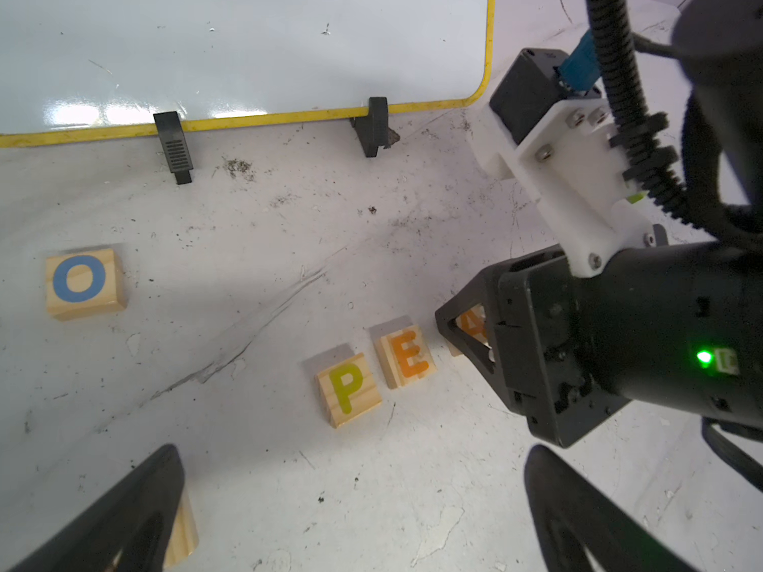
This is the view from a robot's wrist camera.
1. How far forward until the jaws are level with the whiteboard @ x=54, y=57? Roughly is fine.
The gripper's remaining advance to be level with the whiteboard @ x=54, y=57 is 6 in.
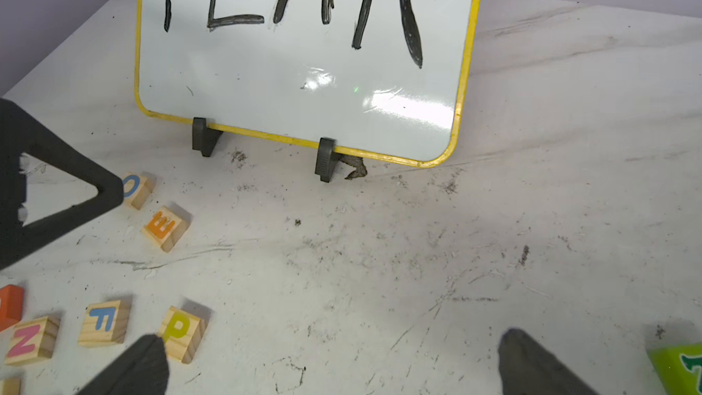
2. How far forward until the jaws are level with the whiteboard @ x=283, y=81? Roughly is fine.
The gripper's remaining advance to be level with the whiteboard @ x=283, y=81 is 10 in.
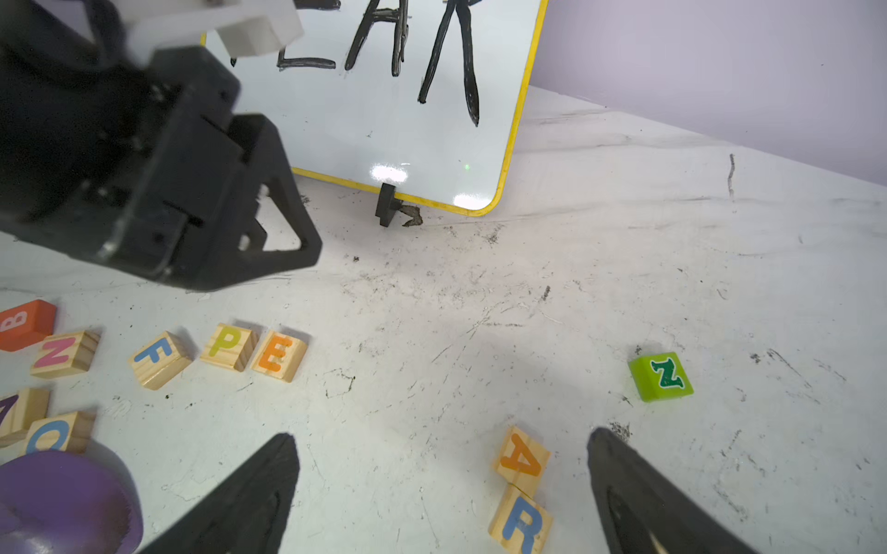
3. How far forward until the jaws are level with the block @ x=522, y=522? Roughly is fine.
The gripper's remaining advance to be level with the block @ x=522, y=522 is 2 in.
